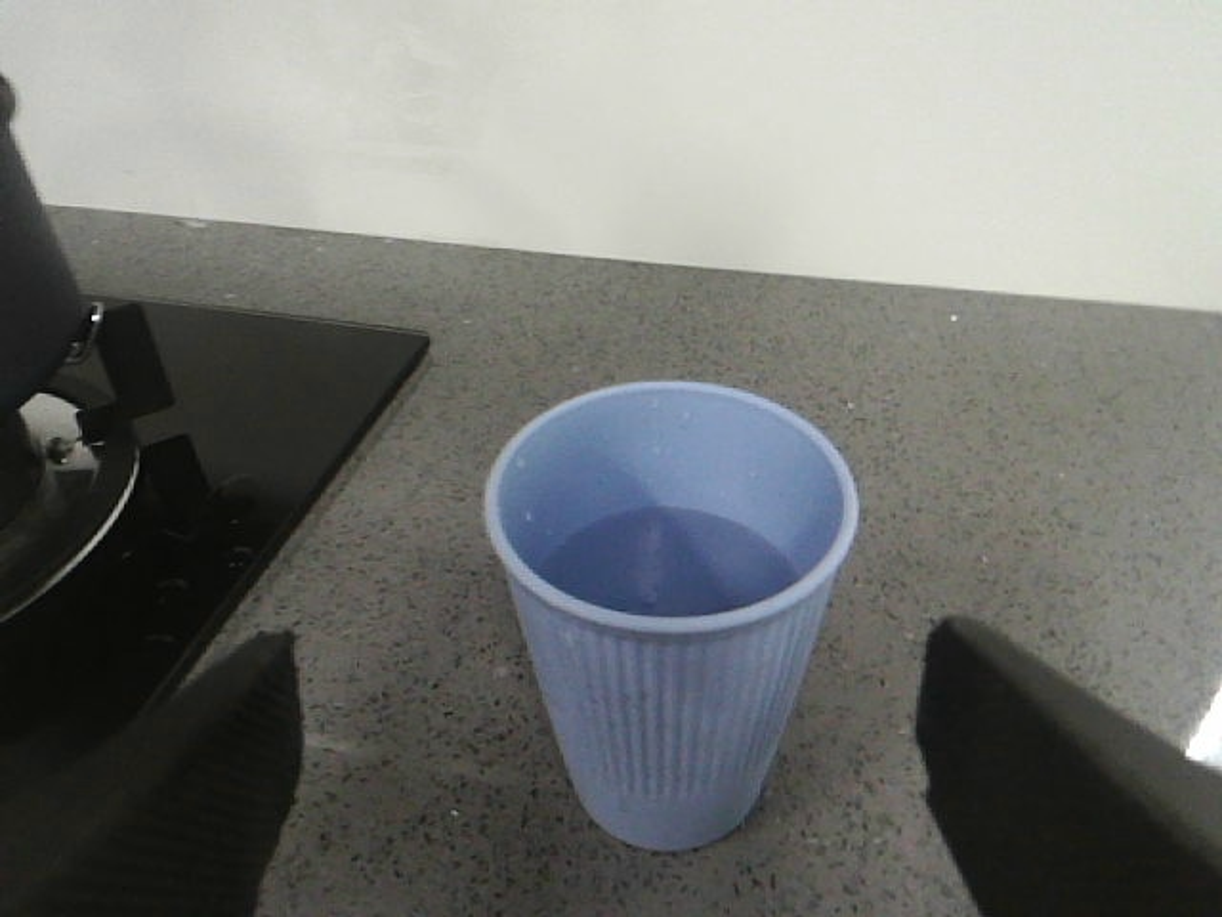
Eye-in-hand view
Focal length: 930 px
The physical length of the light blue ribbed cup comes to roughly 10.9cm.
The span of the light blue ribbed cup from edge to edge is 7.3cm.
